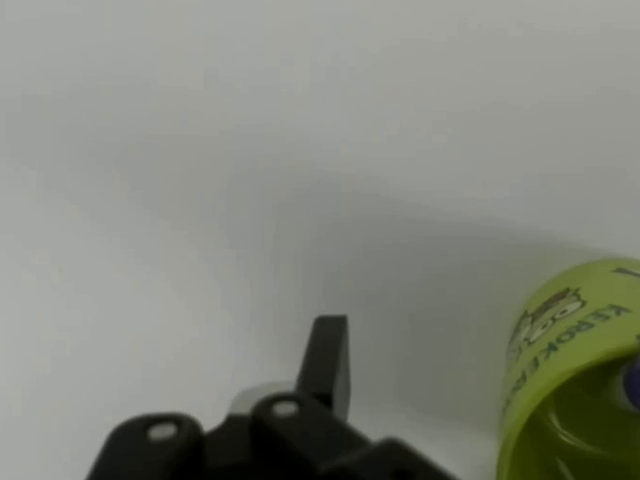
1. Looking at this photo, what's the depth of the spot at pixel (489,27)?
24.9 centimeters
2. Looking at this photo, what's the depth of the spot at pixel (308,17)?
26.7 centimeters
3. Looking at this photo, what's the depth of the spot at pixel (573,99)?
24.5 centimeters
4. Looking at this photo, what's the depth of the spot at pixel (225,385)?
31.4 centimeters
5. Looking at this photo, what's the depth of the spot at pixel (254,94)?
28.0 centimeters
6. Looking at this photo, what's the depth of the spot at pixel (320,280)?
29.0 centimeters
